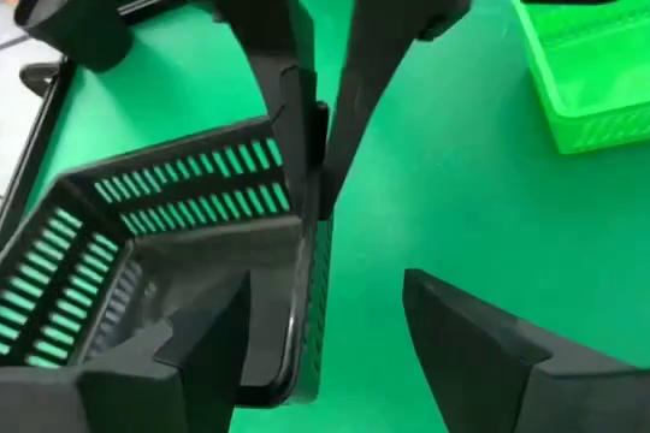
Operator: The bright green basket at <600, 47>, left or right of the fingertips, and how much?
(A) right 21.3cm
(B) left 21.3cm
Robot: A
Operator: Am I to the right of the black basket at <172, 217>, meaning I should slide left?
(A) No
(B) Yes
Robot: B
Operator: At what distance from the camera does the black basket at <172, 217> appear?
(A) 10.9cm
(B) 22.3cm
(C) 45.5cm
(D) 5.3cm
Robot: B
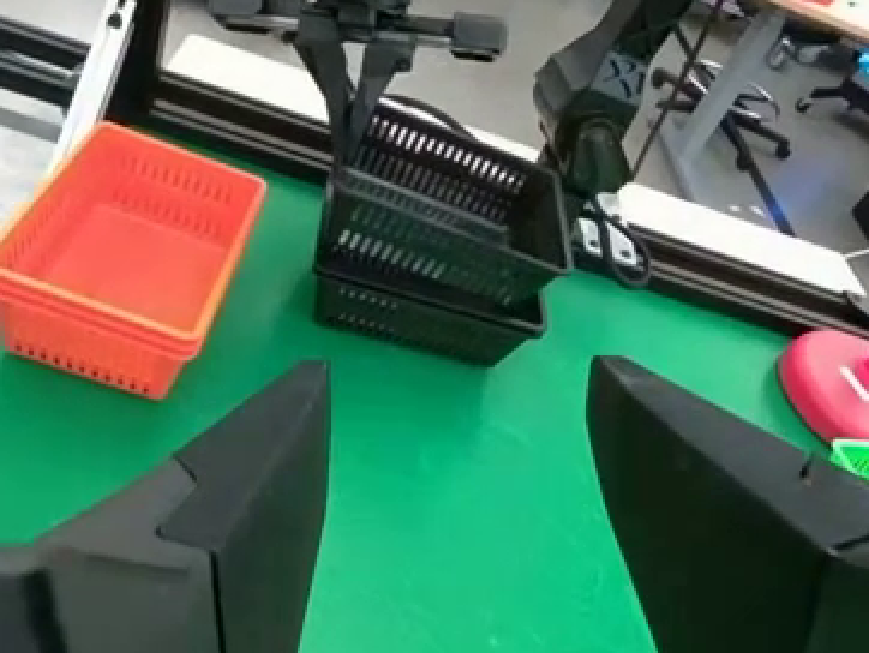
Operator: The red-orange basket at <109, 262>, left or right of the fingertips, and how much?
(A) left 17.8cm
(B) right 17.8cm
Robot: A
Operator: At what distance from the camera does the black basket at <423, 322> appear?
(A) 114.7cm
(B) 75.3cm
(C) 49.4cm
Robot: C
